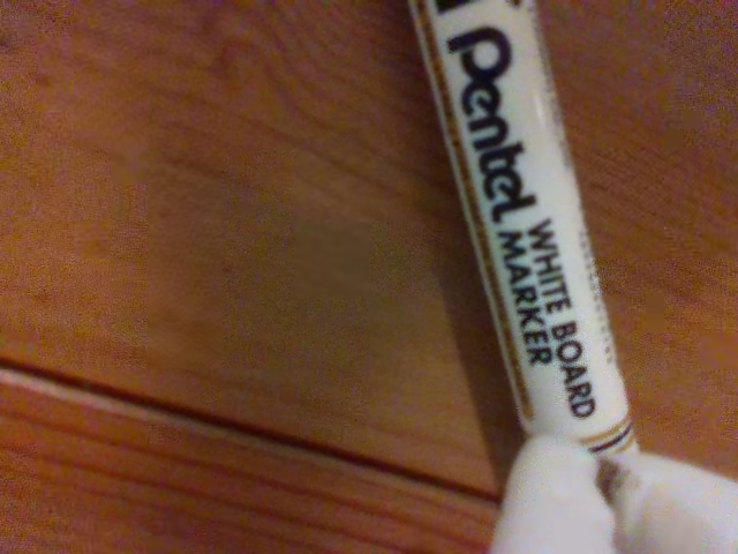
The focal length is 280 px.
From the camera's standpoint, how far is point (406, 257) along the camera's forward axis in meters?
0.077

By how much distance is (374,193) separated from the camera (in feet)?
0.239

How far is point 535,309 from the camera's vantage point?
6.8 centimetres

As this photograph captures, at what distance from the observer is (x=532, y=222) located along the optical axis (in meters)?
0.063

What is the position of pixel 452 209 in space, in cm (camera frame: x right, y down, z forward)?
(2.5, -1.8, 7.6)

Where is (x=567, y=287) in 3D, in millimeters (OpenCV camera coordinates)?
(48, 3, 65)

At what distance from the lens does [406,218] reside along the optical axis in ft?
0.246

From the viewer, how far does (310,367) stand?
7.8 centimetres

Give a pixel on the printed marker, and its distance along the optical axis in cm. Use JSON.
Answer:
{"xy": [519, 230], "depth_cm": 6.3}

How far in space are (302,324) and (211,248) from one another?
29 millimetres

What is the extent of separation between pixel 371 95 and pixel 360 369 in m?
0.071

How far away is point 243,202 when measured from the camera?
6.9cm

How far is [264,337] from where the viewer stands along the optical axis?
0.075m

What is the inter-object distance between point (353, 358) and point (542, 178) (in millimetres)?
63
